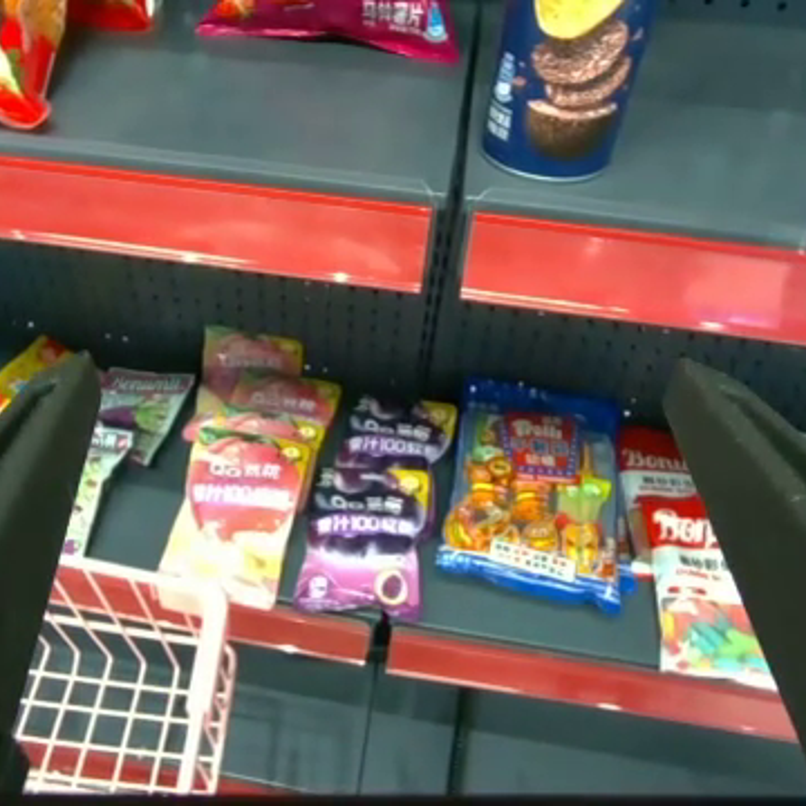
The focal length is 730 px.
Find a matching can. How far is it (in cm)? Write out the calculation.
Pixel: (574, 41)
Edges: (499, 72), (627, 95)
Size in the image = √((627 - 499)² + (95 - 72)²) = 130 px
True size ≈ 5.9 cm
Depth = focal length · true size / size in the image = 730 · 5.9 / 130 = 33.1 cm
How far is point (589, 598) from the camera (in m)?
0.633
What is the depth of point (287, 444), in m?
0.716
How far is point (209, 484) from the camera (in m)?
0.689
